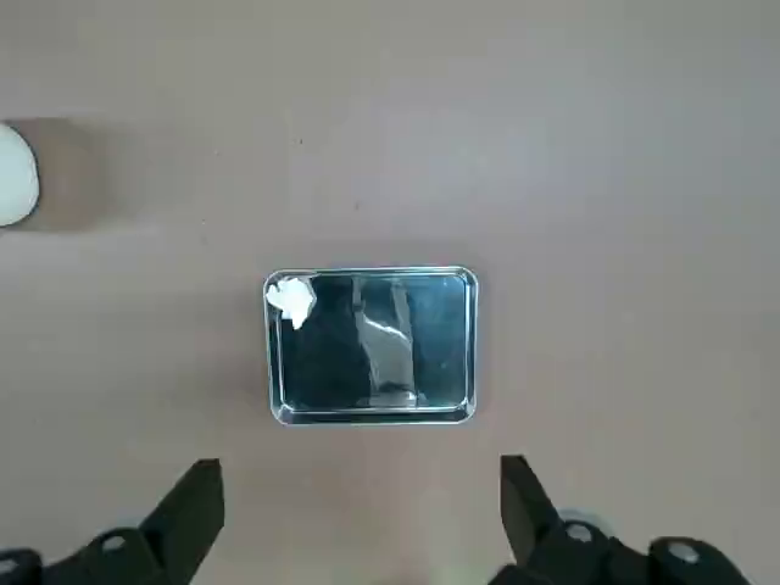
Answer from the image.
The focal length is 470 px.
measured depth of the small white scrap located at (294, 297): 597 mm.
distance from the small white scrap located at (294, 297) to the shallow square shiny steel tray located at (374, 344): 118 mm.
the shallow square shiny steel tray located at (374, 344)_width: 266 mm.
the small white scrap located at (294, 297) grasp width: 52 mm.
